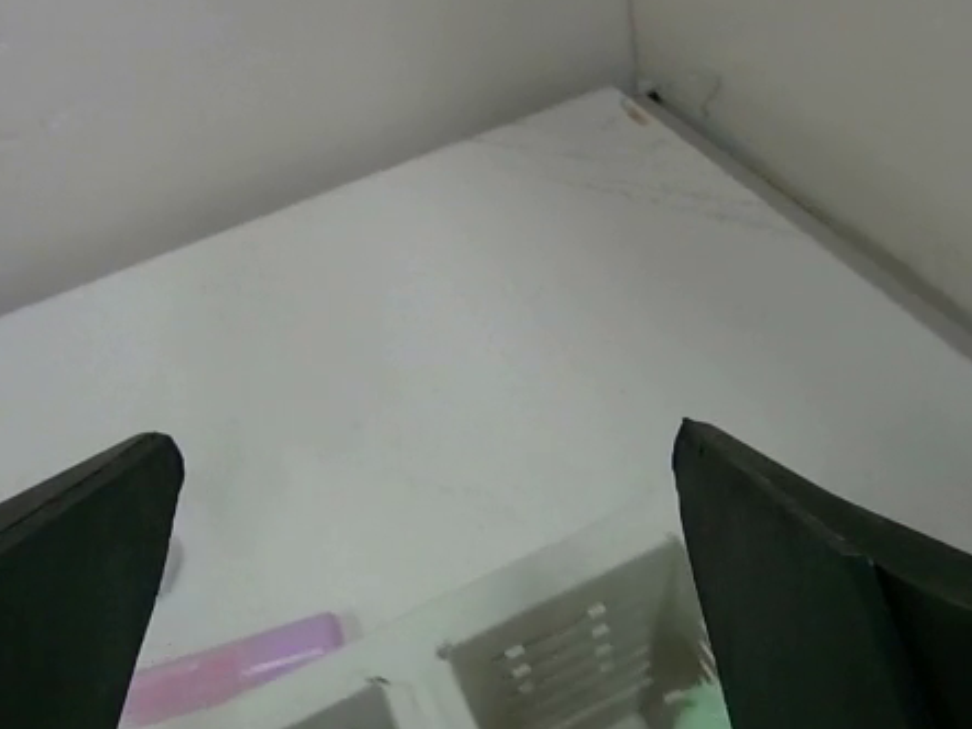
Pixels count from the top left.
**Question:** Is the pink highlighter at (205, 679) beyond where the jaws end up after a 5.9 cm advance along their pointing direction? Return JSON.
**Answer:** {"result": false}

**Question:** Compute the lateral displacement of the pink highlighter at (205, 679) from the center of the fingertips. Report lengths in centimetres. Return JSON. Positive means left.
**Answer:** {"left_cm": 10.3}

